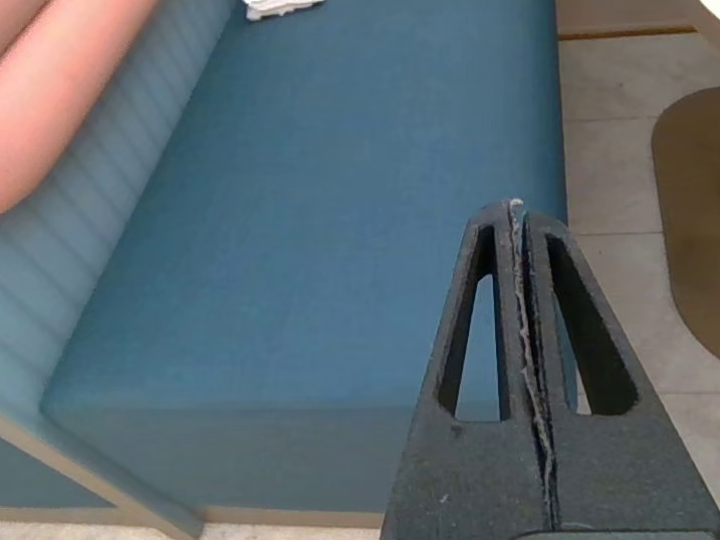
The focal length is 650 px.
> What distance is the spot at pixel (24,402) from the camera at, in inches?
25.5
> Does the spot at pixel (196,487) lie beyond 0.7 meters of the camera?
Yes.
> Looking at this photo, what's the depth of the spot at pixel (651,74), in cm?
141.7
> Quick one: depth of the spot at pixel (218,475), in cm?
77.2
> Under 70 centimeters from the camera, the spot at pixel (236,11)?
No.
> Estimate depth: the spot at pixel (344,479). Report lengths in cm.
73.7
